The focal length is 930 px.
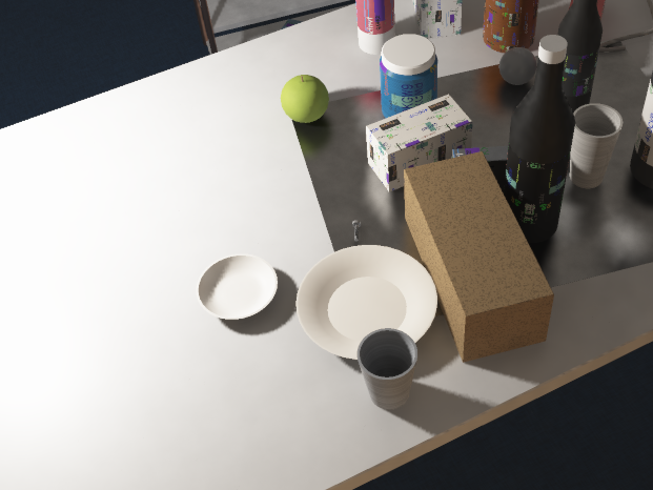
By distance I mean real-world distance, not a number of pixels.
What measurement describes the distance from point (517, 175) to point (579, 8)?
0.893 ft

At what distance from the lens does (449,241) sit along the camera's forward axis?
111.2cm

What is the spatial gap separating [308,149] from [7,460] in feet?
1.943

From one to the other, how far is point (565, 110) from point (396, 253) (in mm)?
283

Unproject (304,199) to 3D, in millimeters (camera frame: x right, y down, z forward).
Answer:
(-31, -65, 1307)

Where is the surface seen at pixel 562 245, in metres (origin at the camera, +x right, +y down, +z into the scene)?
(0.311, 0.001, 1.217)

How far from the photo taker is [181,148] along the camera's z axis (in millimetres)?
1392

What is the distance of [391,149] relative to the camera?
49.21 inches

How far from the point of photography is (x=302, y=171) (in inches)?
52.81

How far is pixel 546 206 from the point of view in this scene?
1.169 meters

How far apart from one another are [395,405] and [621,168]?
49.7 centimetres

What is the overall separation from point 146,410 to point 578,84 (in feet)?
2.452

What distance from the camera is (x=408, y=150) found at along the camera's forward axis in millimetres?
1257

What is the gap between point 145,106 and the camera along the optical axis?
1459 millimetres

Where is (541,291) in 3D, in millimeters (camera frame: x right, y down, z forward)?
(245, 54, 1054)

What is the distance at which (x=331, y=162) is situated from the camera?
53.08 inches

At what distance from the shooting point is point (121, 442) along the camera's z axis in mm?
1087
